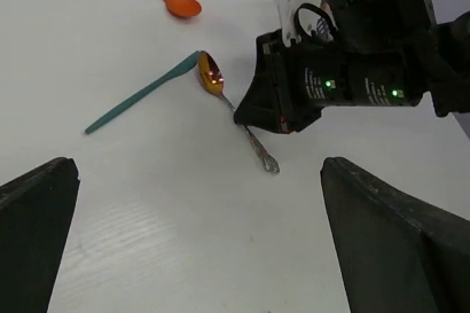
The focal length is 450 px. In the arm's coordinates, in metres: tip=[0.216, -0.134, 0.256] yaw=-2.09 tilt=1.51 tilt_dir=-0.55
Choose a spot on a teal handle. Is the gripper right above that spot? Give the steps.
Teal handle: pixel (192, 61)
Spot straight below the gripper: (52, 308)
Offset right in the image ≈ 0.104 m
Offset up in the image ≈ 0.286 m
Image right, in the arm's axes = (cos(yaw), sin(yaw)) = (cos(-2.09), sin(-2.09)) = (-0.496, -0.868)
Image up, in the arm's axes = (-sin(yaw), cos(yaw)) = (0.868, -0.496)
Move = offset right × image right + offset up × image up = 0.104 × (-0.496, -0.868) + 0.286 × (0.868, -0.496) = (0.197, -0.232) m
New position = tip + move = (0.216, -0.134) + (0.197, -0.232) = (0.413, -0.366) m
Distance to move = √(0.197² + (-0.232)²) = 0.304 m
Lined up (within 0.02 m)? 0.304 ≥ 0.02, so no
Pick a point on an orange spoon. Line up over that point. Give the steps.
Orange spoon: pixel (183, 7)
Spot straight below the gripper: (52, 308)
Offset right in the image ≈ 0.084 m
Offset up in the image ≈ 0.358 m
Image right, in the arm's axes = (cos(yaw), sin(yaw)) = (cos(-2.09), sin(-2.09)) = (-0.496, -0.868)
Image up, in the arm's axes = (-sin(yaw), cos(yaw)) = (0.868, -0.496)
Move = offset right × image right + offset up × image up = 0.084 × (-0.496, -0.868) + 0.358 × (0.868, -0.496) = (0.269, -0.250) m
New position = tip + move = (0.216, -0.134) + (0.269, -0.250) = (0.485, -0.384) m
Distance to move = √(0.269² + (-0.250)²) = 0.367 m
Lined up to begin with (within 0.02 m)? 0.367 ≥ 0.02, so no
